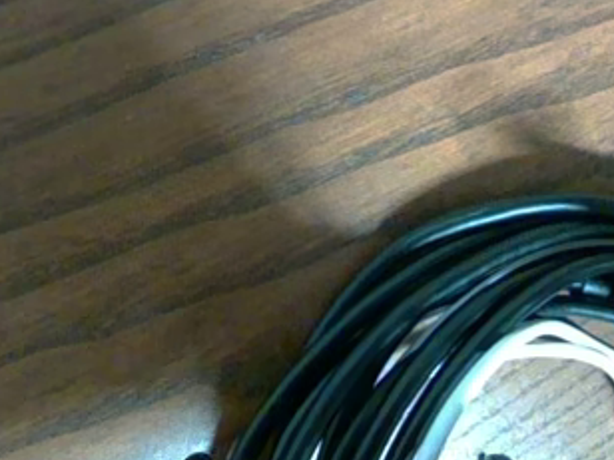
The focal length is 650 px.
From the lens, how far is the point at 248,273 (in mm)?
123

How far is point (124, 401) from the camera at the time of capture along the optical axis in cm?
11.9

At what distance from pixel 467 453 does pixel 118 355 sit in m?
0.074

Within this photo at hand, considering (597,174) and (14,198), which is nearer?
(14,198)

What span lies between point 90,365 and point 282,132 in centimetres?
5.5

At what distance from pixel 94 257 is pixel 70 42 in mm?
37

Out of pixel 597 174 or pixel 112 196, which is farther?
pixel 597 174

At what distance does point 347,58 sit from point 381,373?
0.196 feet

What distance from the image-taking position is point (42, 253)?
116 millimetres

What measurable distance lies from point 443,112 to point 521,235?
3.0 centimetres

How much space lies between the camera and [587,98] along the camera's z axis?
0.137 meters

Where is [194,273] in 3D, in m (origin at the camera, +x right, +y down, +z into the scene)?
(-0.021, 0.008, 0.121)

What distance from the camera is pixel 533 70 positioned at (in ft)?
0.440

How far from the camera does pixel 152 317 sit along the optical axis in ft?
0.393

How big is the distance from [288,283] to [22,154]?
0.169 feet

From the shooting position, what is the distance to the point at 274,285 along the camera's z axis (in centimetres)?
12.4

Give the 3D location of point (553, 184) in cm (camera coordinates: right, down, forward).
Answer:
(5.3, -1.0, 13.6)

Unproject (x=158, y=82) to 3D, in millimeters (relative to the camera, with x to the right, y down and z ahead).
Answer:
(-26, -26, 119)

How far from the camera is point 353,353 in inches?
4.48

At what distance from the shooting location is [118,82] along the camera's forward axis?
117 mm
